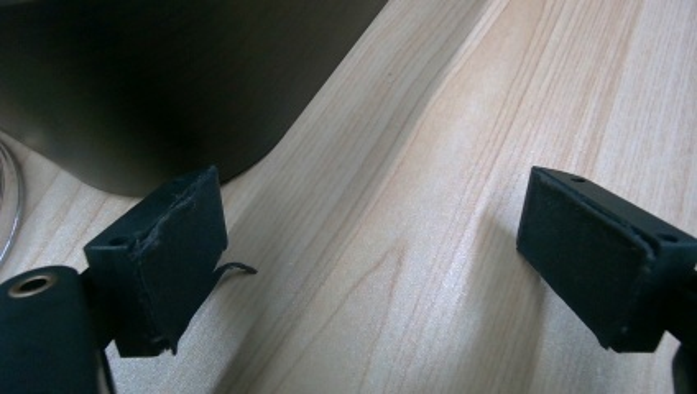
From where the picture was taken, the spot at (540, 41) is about 5 inches away.
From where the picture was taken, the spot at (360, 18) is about 5 inches away.
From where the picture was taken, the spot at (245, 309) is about 4 inches away.
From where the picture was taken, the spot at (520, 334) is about 3 inches away.
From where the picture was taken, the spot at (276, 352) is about 3 inches away.
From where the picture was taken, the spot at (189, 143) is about 3 inches away.
